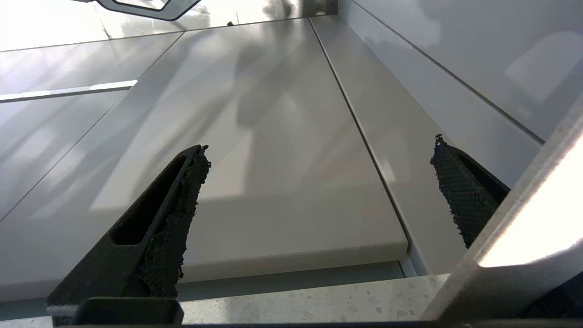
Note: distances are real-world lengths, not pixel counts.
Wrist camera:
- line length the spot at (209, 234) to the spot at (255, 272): 4.8 cm
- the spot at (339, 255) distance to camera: 21.2 cm
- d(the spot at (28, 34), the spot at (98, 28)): 17.4 cm
